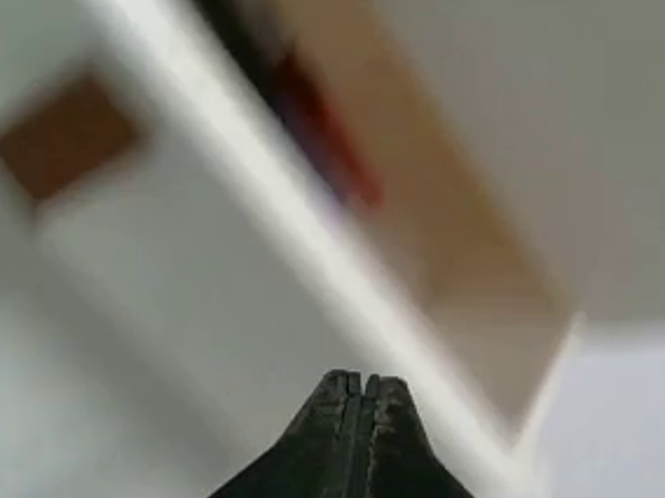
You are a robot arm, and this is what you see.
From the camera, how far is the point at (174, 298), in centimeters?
approx. 20.4 cm

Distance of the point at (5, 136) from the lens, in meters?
approx. 0.190 m

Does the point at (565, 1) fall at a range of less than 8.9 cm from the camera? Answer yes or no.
no

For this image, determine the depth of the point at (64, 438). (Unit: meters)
approx. 0.300 m

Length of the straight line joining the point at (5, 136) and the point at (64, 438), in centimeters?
approx. 14.0 cm

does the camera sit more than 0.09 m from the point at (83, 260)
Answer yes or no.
yes

